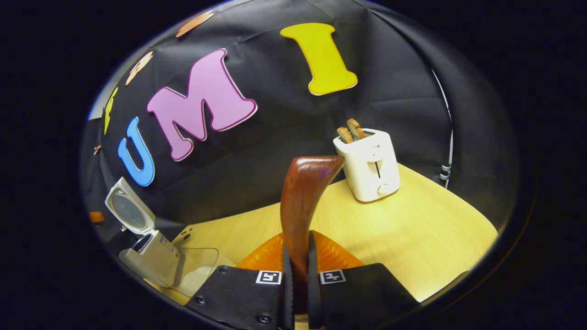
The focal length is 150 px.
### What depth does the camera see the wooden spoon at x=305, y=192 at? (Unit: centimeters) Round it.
Close to 8 cm.

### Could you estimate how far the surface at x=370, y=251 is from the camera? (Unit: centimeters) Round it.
It's roughly 19 cm from the lens.

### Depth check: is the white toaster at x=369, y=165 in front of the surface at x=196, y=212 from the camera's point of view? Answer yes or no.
yes

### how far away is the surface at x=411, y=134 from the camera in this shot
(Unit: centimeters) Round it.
Estimated at 37 cm.

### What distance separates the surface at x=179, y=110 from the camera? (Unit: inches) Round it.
I'd estimate 13 in.

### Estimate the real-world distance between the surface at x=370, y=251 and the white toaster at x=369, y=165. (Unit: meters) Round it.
Roughly 0.19 m.

